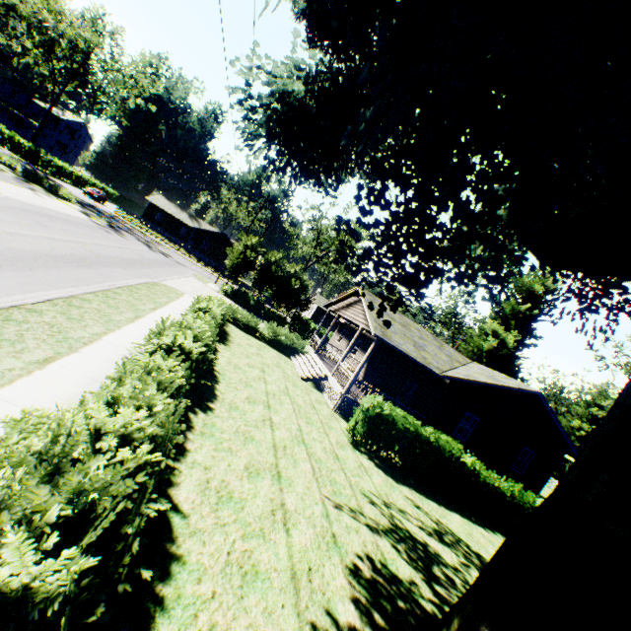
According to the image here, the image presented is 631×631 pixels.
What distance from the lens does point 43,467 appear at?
3.35 meters

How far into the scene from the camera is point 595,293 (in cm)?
1072

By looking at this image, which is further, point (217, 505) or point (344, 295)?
point (344, 295)

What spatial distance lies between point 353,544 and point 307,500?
1373mm

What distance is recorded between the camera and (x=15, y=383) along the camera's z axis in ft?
18.6

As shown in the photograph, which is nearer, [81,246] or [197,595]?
[197,595]

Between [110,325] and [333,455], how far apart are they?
8596 millimetres

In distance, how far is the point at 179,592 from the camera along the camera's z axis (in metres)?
4.13

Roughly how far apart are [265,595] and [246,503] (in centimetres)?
177

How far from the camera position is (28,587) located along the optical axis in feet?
8.18

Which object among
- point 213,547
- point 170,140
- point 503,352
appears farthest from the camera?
point 170,140

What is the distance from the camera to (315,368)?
64.3ft

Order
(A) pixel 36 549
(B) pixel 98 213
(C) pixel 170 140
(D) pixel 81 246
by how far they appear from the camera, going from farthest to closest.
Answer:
(C) pixel 170 140 > (B) pixel 98 213 > (D) pixel 81 246 > (A) pixel 36 549

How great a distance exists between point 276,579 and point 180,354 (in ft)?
19.4

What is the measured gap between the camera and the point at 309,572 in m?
5.66

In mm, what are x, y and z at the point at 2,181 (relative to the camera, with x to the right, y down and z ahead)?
(-21317, -9097, 21484)

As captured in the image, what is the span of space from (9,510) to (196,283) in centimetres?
2789

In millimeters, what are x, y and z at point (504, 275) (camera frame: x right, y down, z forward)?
(7322, -1548, 12234)

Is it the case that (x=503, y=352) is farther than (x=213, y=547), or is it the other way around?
(x=503, y=352)

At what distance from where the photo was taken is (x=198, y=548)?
4852 millimetres

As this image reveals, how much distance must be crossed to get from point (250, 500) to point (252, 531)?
0.78 m

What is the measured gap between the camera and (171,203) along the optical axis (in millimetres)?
64312

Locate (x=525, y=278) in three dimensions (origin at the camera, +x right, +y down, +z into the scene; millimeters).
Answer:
(20902, -3671, 31328)
